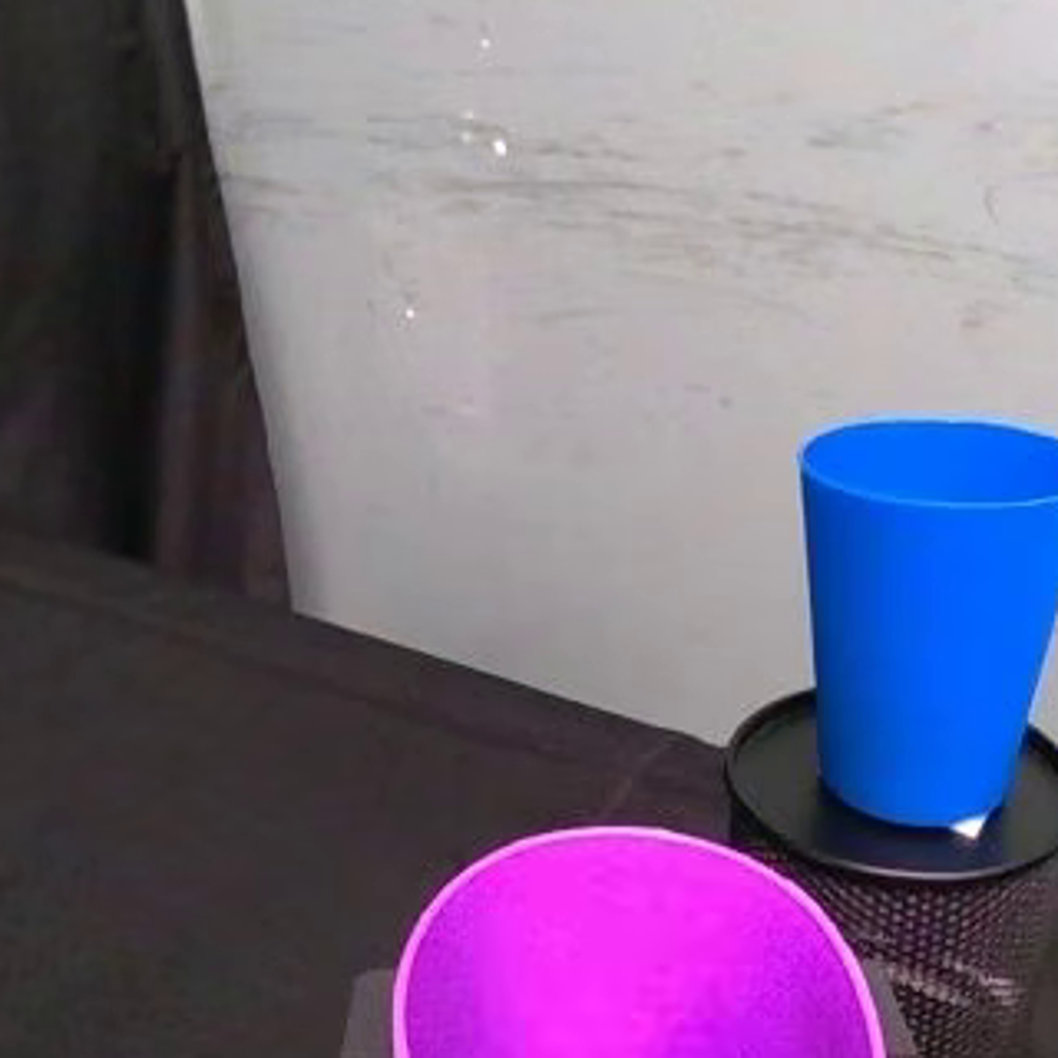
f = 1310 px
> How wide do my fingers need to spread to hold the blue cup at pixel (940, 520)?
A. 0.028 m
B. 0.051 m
B
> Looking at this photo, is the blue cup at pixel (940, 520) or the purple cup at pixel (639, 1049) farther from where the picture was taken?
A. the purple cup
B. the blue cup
B
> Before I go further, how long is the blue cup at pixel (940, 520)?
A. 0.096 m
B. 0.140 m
A
